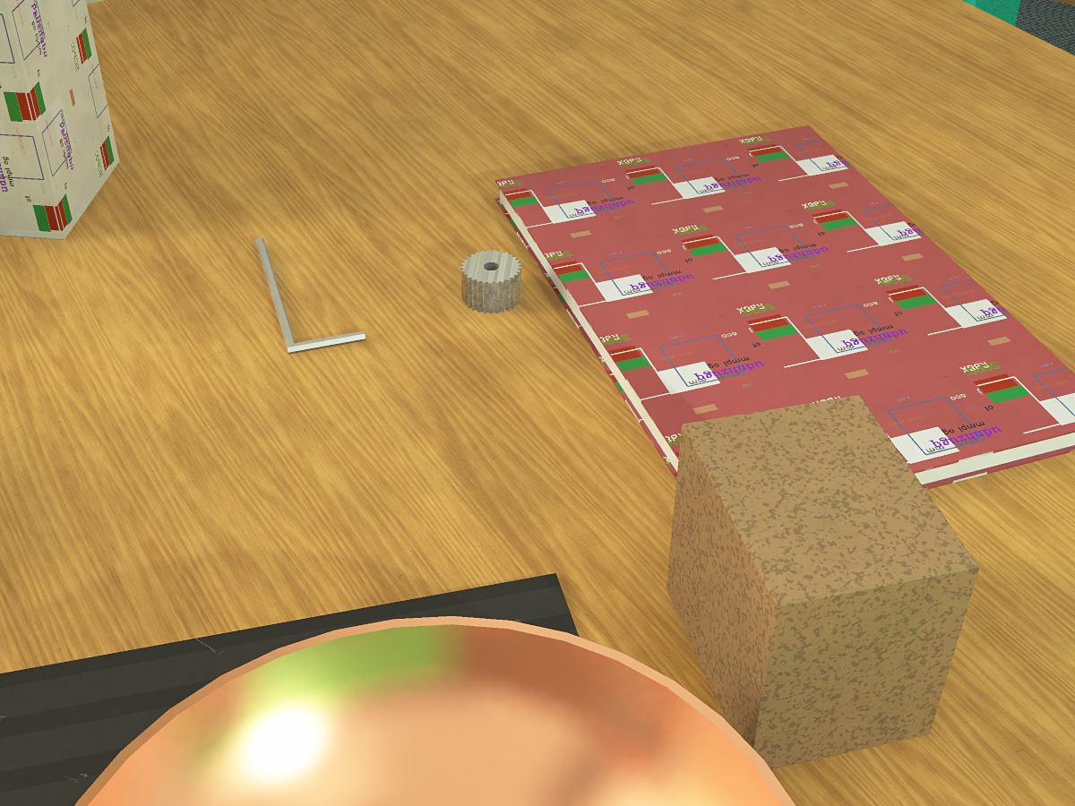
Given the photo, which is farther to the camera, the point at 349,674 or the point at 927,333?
the point at 927,333

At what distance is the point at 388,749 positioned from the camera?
0.38 meters

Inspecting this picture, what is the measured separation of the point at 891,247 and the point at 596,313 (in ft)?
0.45

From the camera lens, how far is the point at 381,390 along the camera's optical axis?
0.53 meters

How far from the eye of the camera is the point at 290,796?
14.36 inches

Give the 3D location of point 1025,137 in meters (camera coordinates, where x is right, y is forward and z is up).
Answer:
(0.243, 0.687, 0.132)

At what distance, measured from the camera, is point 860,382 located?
51.6 centimetres

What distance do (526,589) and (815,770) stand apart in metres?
0.11

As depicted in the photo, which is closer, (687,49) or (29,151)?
(29,151)

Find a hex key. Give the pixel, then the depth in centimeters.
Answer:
(284, 317), 55.9 centimeters

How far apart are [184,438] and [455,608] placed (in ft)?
0.44

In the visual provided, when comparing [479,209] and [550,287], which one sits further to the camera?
[479,209]

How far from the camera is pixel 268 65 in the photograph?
0.74 meters

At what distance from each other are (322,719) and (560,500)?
13.8 cm

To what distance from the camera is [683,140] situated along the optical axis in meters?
0.68

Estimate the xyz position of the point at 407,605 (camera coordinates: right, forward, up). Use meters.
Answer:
(-0.042, 0.440, -0.065)

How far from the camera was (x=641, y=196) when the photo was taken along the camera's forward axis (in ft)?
2.03

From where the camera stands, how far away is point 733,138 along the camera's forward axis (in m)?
0.66
